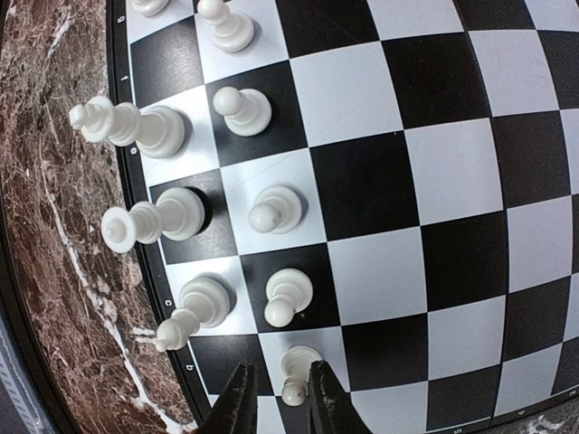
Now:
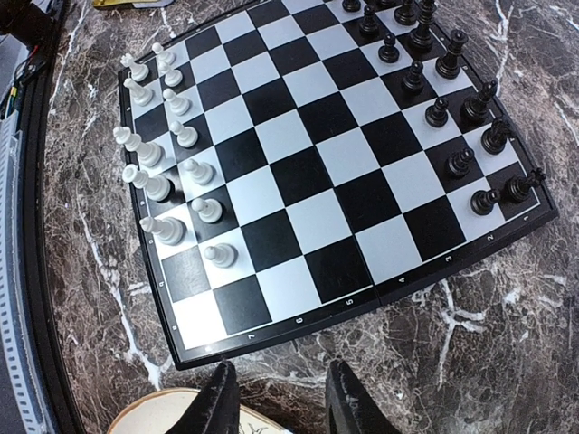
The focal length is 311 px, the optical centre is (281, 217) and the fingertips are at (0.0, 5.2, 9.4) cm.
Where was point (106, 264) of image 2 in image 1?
[93, 286]
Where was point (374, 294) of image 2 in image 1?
[487, 424]
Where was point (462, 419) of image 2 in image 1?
out of view
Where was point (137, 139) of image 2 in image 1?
[131, 120]
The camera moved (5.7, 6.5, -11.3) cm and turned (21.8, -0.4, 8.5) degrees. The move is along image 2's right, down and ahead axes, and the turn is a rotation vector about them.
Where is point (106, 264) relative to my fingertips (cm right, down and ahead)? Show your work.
In image 1: (93, 286)
Lens distortion: large, but it mostly cancels out here
With the camera's turn undone = (93, 286) rotated by (-21.8, 0.4, -8.5) degrees = (83, 464)
Disparity in y = 464 - 264 = 200 px
Pixels from centre = 464 - 217 = 247 px
Depth = (focal length · move down - pixels from centre · move ahead) / disparity = (311 · 6.5 - 247 · (-11.3)) / 200 = (2021.5 - (-2791.1)) / 200 = 4812.6 / 200 = 24.1 cm
Right of the camera ≈ -15.3 cm
Down from the camera ≈ 4.1 cm
Offset = (right, down, depth) - fingertips = (-15.3, 4.1, 24.1) - (0.0, 5.2, 9.4) = (-15.3, -1.1, 14.7) cm
Would closing now pinch that exact spot? no
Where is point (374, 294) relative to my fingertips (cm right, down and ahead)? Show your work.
In image 1: (487, 424)
Lens distortion: too large to triangulate
Depth ≈ 17.1 cm
Right of the camera ≈ 5.4 cm
Down from the camera ≈ 4.4 cm
Offset = (right, down, depth) - fingertips = (5.4, 4.4, 17.1) - (0.0, 5.2, 9.4) = (5.4, -0.8, 7.7) cm
Would closing now pinch that exact spot? no
